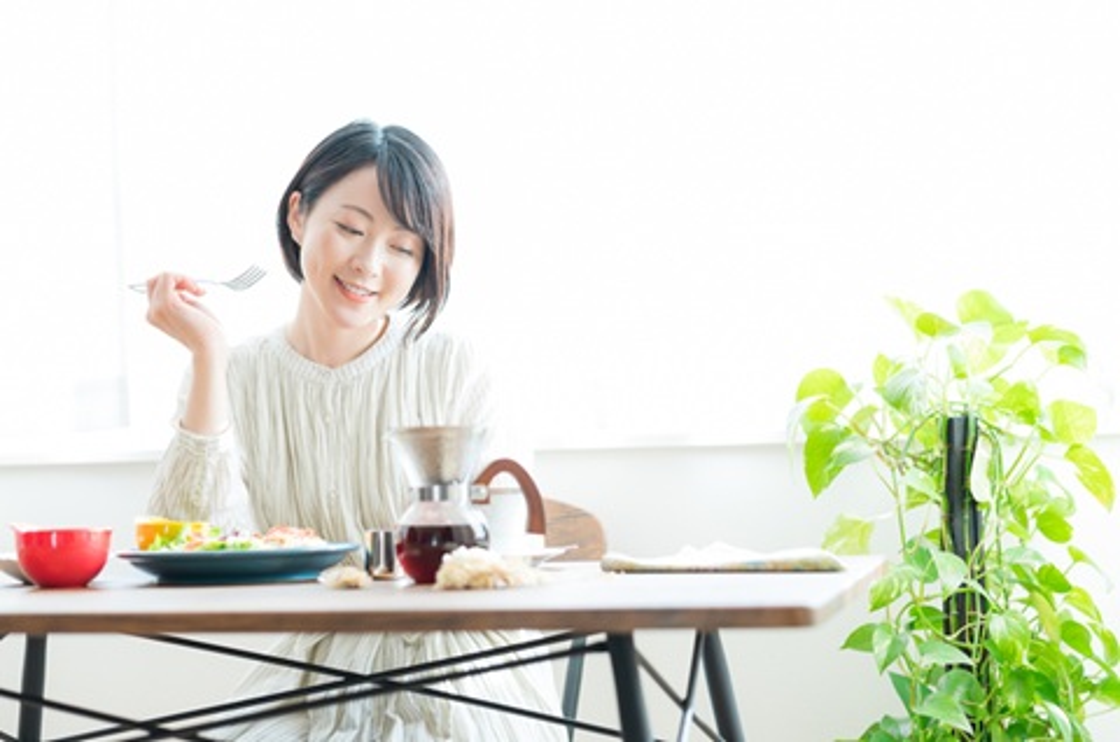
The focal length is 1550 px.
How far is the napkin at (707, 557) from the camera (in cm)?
160.0
